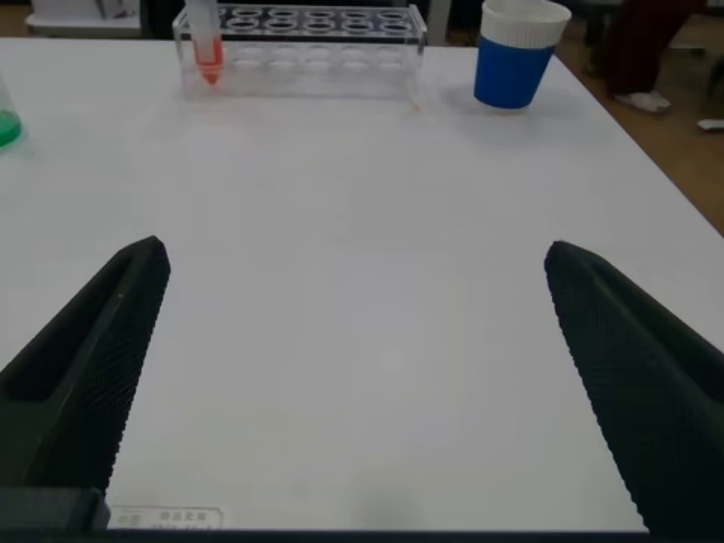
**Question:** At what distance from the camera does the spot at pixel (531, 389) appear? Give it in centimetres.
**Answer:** ~27.0 cm

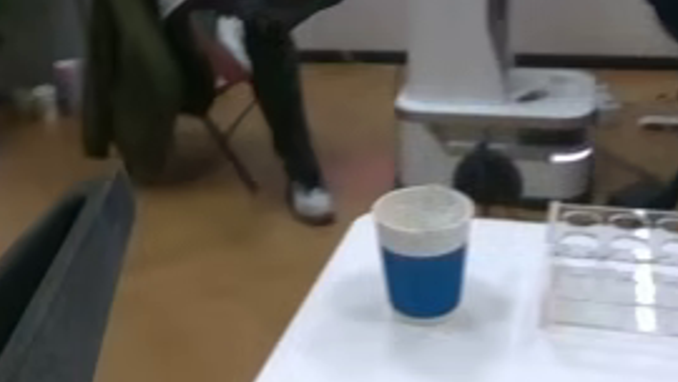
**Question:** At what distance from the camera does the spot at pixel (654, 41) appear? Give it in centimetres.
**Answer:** ~345.5 cm

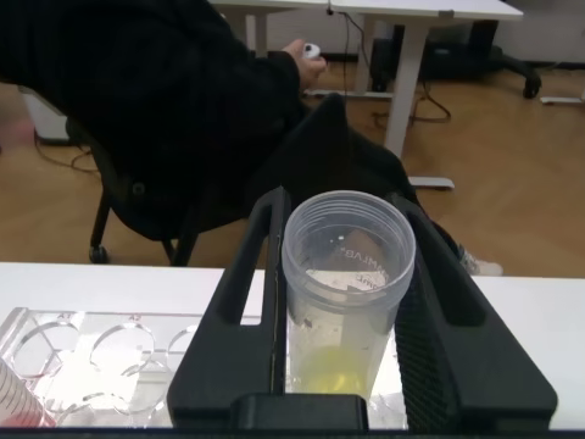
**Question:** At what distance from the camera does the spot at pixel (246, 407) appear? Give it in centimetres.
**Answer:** ~7.1 cm

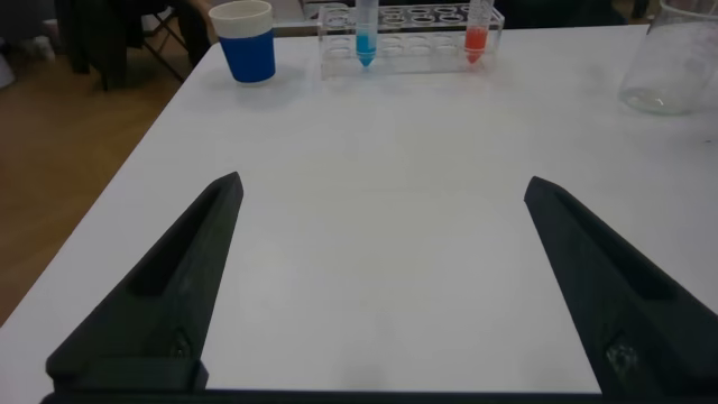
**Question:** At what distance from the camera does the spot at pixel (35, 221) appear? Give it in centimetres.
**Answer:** ~134.8 cm

